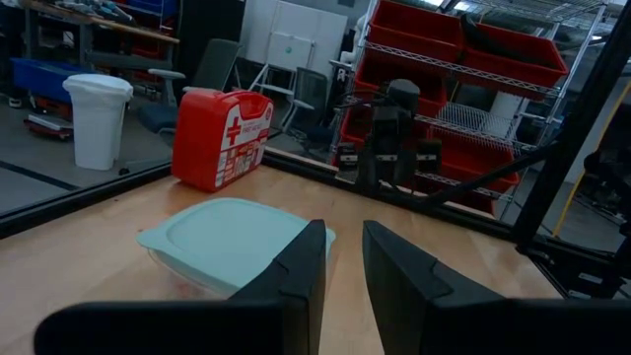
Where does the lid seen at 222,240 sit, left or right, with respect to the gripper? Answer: To line up with the lid seen at 222,240, the gripper must shift left.
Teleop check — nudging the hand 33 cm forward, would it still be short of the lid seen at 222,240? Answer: No
